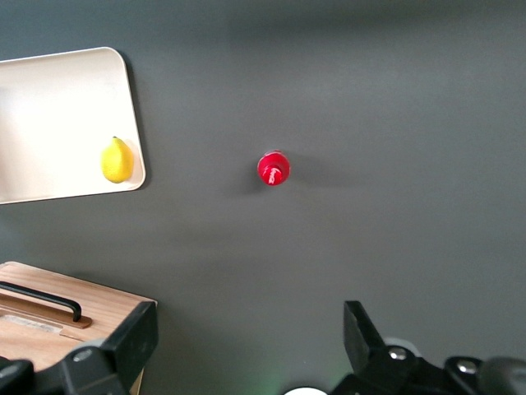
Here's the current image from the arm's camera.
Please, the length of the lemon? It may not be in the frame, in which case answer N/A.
8.6 cm

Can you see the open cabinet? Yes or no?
No

